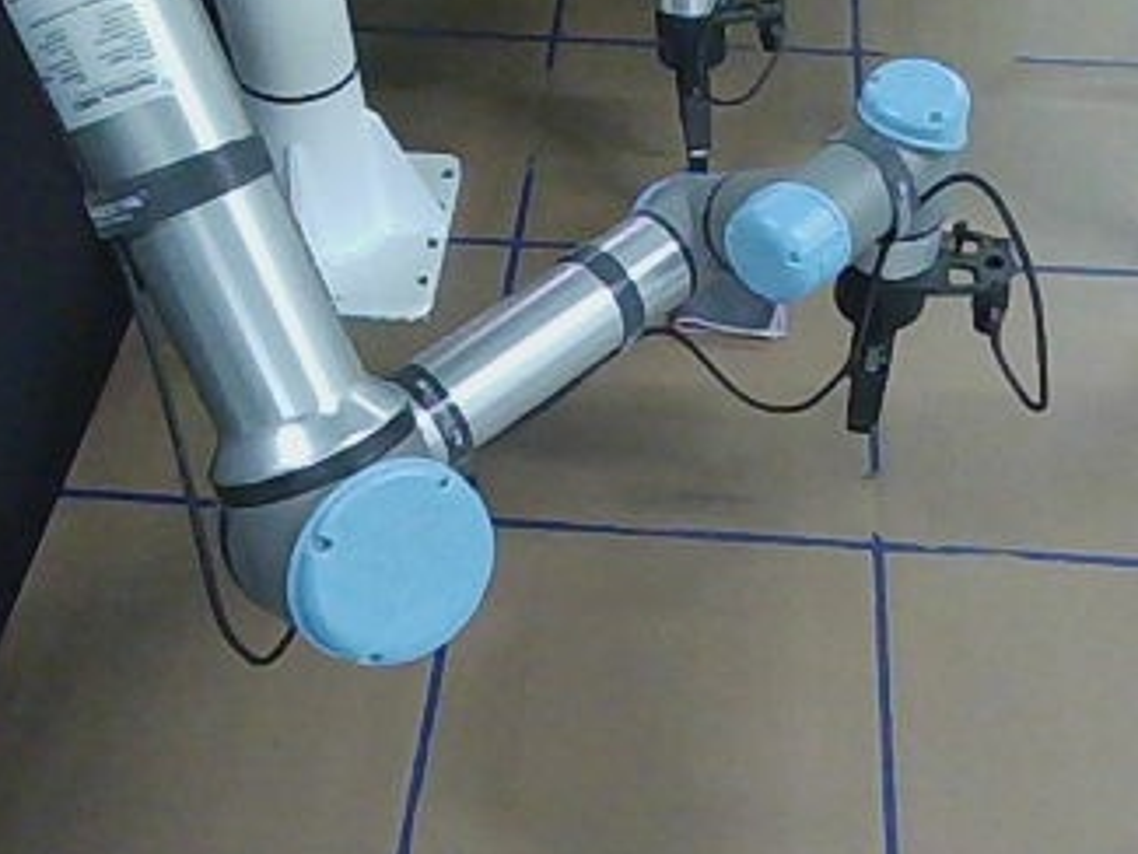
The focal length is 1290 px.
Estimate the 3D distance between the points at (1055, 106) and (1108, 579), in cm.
73.4
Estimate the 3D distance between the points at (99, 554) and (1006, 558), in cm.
85.3
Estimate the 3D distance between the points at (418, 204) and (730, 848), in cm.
80.8
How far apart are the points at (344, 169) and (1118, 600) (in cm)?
89.0
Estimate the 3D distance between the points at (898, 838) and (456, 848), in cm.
36.3
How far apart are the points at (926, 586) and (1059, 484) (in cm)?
19.0
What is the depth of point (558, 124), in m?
1.611
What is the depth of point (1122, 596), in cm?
120.8
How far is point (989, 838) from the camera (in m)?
1.065
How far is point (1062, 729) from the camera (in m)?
1.123
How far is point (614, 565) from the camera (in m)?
1.223
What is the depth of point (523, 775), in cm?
109.9
